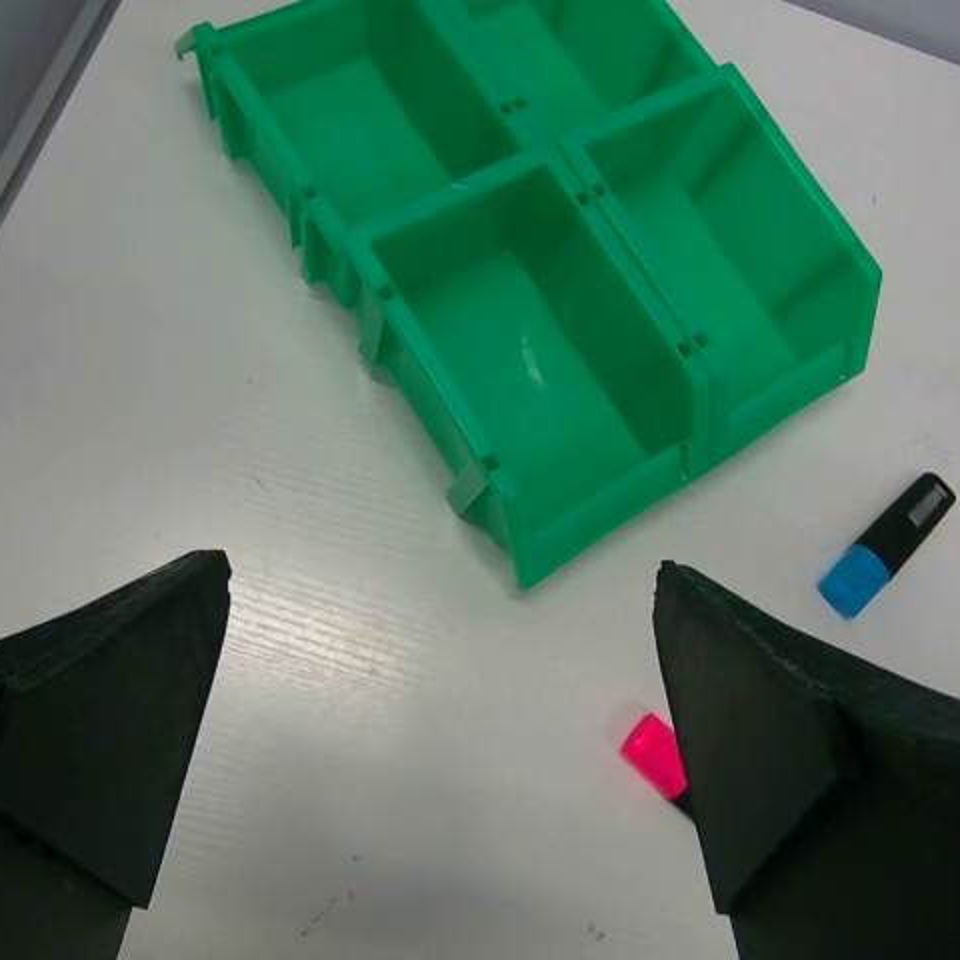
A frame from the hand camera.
Q1. Would the hand remain short of the blue-ended highlighter following a 38 cm forward move along its axis?
A1. No

Q2. Is the gripper currently to the right of the blue-ended highlighter, so that it must move left?
A2. No

Q3. gripper has to go left to reach the red cap?
A3. No

Q4. I need the approach-axis distance from the fingertips to the red cap. [centimeters]
A4. Around 6.0 cm

Q5. Is the green four-compartment tray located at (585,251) less than 40 cm from the gripper's fingertips?
A5. Yes

